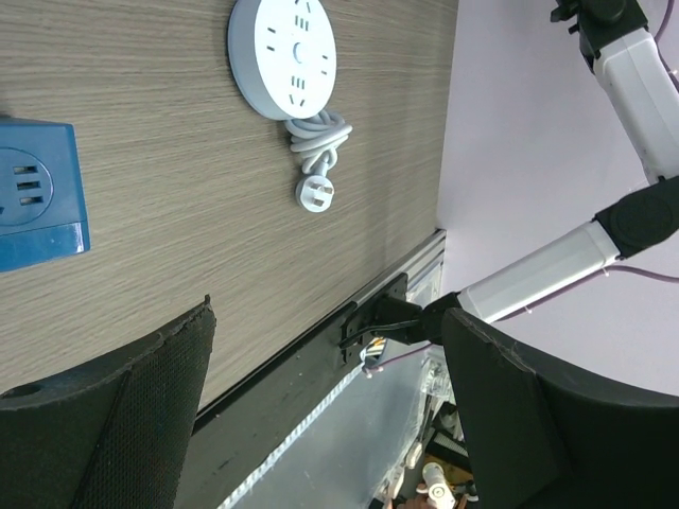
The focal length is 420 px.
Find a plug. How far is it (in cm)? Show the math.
Position in the image: (314, 193)
Endpoints: (296, 194), (333, 194)
Apparent span = 333 - 296 = 37 px
Physical span ≈ 3.6 cm
Depth = focal length × physical span / apparent span = 420 × 3.6 / 37 = 40.9 cm
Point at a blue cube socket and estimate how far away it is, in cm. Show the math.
Position in the image: (44, 214)
Endpoints: (45, 122), (45, 261)
Apparent span = 261 - 122 = 139 px
Physical span ≈ 6.0 cm
Depth = focal length × physical span / apparent span = 420 × 6.0 / 139 = 18.1 cm
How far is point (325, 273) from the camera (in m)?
0.503
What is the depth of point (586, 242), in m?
0.488
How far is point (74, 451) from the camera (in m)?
0.065
